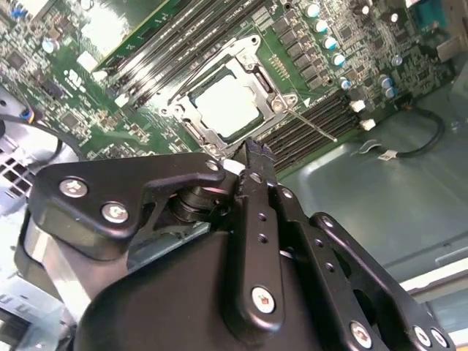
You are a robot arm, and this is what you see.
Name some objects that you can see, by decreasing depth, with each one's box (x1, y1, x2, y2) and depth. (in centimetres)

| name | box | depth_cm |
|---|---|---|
| black cable | [0, 114, 86, 167] | 25.7 |
| black cable | [167, 44, 230, 106] | 22.8 |
| green motherboard | [0, 0, 453, 175] | 21.9 |
| black cable | [372, 105, 446, 158] | 19.9 |

